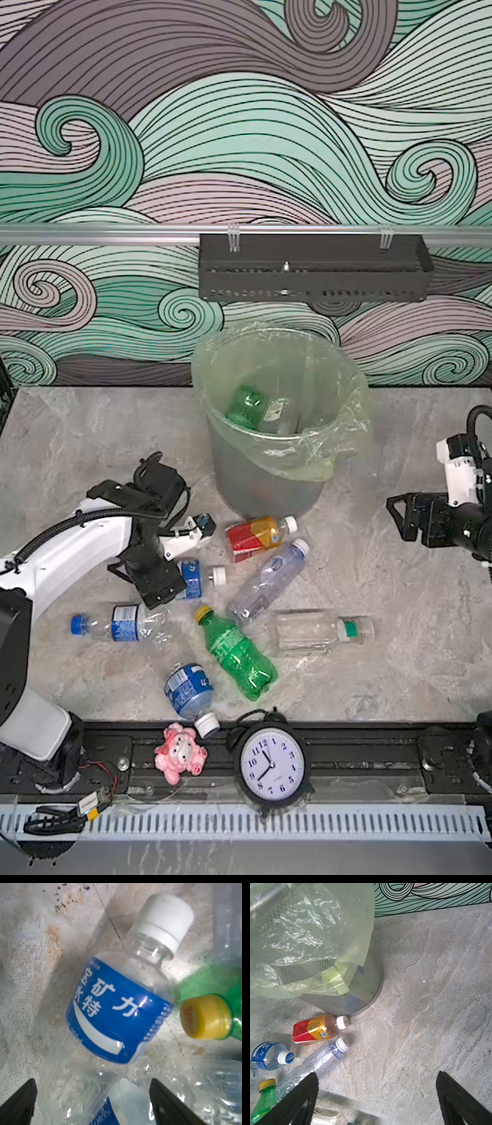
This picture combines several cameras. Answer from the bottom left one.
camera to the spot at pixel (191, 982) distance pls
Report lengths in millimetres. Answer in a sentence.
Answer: Looking through the camera, the spot at pixel (191, 982) is about 141 mm away.
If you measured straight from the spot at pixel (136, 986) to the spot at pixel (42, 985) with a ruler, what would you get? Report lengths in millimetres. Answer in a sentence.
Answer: A string stretched from the spot at pixel (136, 986) to the spot at pixel (42, 985) would measure 94 mm.
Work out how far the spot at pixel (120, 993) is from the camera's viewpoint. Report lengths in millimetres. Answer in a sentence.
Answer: The camera is separated from the spot at pixel (120, 993) by 78 mm.
